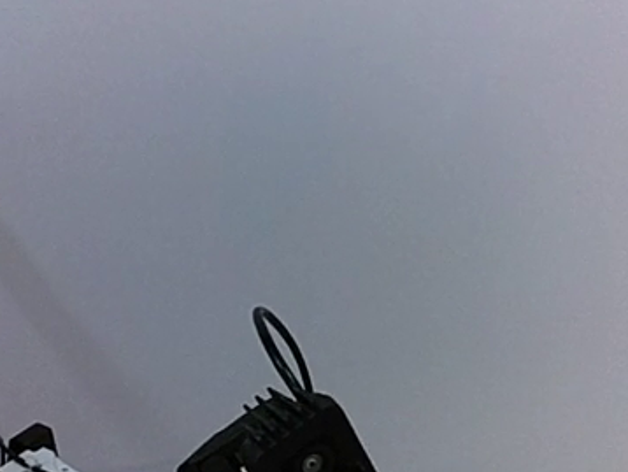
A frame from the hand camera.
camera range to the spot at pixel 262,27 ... 53.1 centimeters
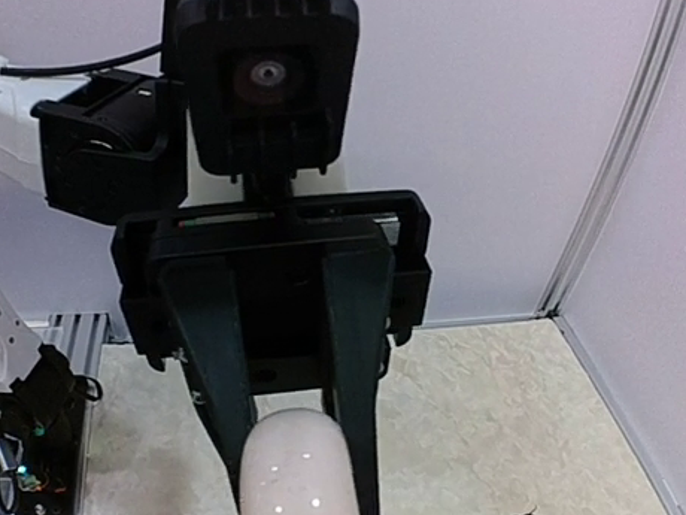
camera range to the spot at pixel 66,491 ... 44.7 centimeters
